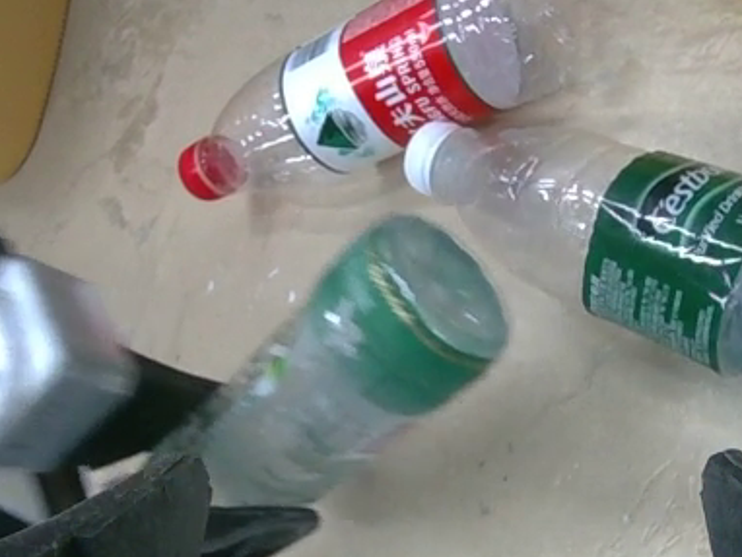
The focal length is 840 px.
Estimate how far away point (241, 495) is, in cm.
30.1
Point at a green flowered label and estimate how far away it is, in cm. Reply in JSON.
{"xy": [684, 214], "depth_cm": 26.5}
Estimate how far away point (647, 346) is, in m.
0.33
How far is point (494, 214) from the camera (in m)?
0.33
